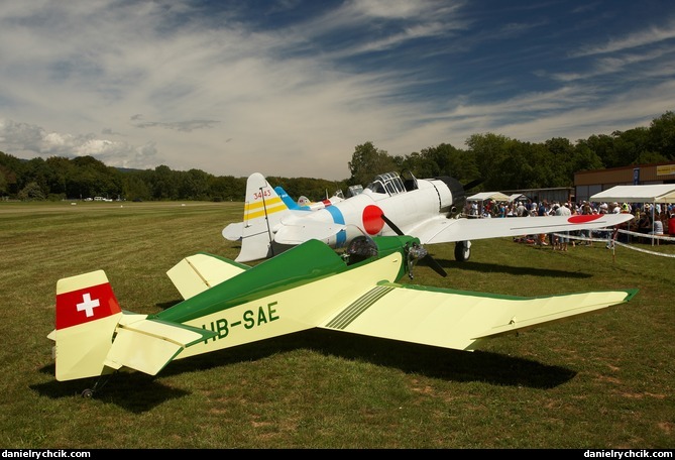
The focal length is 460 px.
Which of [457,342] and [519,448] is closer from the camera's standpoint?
[519,448]

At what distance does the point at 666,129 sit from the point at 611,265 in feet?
222

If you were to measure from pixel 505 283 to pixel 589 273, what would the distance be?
8.02 ft

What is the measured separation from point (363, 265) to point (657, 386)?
338cm

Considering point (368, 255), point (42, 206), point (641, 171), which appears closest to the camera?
point (368, 255)

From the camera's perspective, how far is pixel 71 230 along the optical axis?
23.6 metres

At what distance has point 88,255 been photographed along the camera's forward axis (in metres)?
14.6

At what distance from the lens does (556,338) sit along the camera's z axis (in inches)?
229

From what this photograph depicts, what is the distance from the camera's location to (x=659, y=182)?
38094mm

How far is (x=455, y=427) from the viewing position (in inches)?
147

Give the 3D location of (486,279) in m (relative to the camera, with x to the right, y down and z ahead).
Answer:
(3.17, 1.06, 9.74)

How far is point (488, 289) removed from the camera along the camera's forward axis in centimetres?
879

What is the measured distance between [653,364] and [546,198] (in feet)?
185

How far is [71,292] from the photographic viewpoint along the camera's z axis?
13.1ft

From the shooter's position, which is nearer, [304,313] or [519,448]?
[519,448]

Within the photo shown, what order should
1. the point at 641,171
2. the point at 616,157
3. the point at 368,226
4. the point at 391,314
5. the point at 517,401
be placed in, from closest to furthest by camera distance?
the point at 517,401 < the point at 391,314 < the point at 368,226 < the point at 641,171 < the point at 616,157

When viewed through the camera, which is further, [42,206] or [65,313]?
[42,206]

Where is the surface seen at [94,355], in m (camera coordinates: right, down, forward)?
(-2.11, 1.09, 3.98)

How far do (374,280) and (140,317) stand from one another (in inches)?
122

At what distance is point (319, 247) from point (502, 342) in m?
2.57

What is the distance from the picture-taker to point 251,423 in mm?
3896

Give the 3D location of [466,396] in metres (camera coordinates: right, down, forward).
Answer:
(1.21, 1.56, 4.28)

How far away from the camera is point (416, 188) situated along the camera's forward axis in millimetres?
12961
